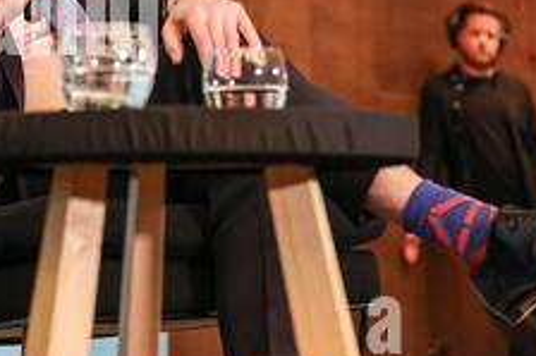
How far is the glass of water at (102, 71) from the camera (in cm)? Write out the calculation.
Endpoints: (61, 62), (157, 62)
Real span ≈ 12.0 cm
Span in pixels = 157 - 61 = 96 px
Focal length ≈ 1700 px
Distance = focal length × real span / span in pixels = 1700 × 12.0 / 96 = 212.5 cm
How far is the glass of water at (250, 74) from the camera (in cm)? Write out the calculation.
Endpoints: (202, 77), (288, 77)
Real span ≈ 11.0 cm
Span in pixels = 288 - 202 = 86 px
Distance = focal length × real span / span in pixels = 1700 × 11.0 / 86 = 217.4 cm
